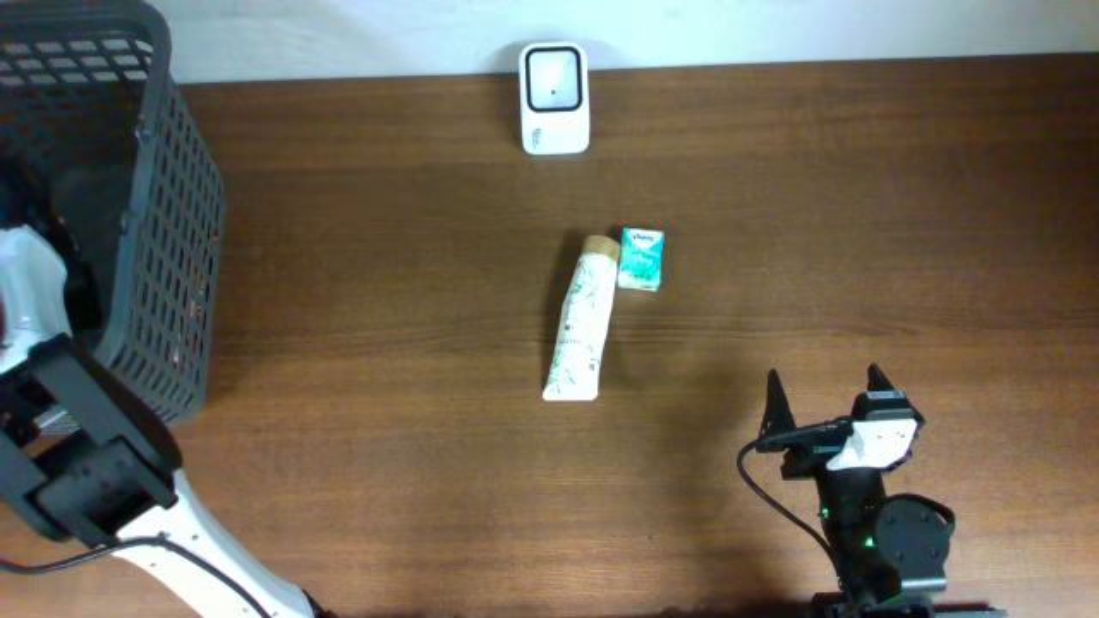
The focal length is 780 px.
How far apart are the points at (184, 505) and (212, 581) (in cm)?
7.2
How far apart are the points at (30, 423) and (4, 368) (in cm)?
4.9
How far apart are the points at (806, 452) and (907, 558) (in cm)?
13.1
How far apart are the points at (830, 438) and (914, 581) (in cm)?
14.9
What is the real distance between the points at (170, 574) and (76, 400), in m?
0.158
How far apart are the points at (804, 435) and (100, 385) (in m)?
0.562
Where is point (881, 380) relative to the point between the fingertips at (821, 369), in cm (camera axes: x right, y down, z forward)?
5.0, 0.8, -2.2
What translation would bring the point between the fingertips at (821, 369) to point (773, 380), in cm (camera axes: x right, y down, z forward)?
-5.2, 0.9, -1.7
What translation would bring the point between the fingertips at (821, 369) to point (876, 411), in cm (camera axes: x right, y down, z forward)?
5.2, 4.0, -0.6
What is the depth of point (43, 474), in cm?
51.6
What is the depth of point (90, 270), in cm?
84.0
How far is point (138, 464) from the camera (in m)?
0.537
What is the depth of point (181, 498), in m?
0.573
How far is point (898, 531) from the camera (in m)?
0.601
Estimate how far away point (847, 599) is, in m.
0.653
